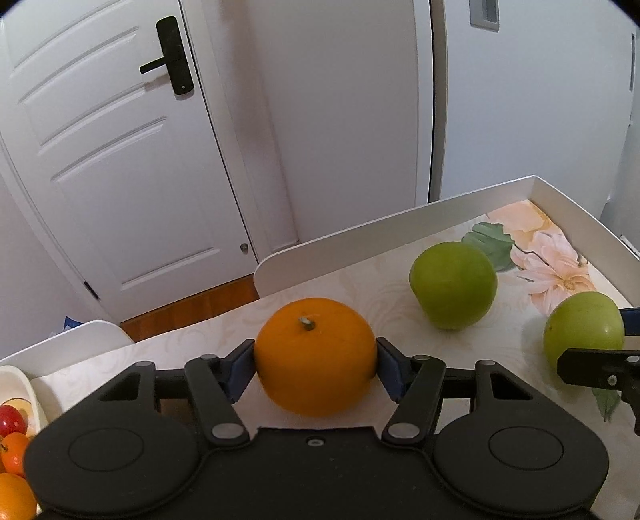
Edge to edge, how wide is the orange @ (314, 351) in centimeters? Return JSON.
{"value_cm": 5.4}
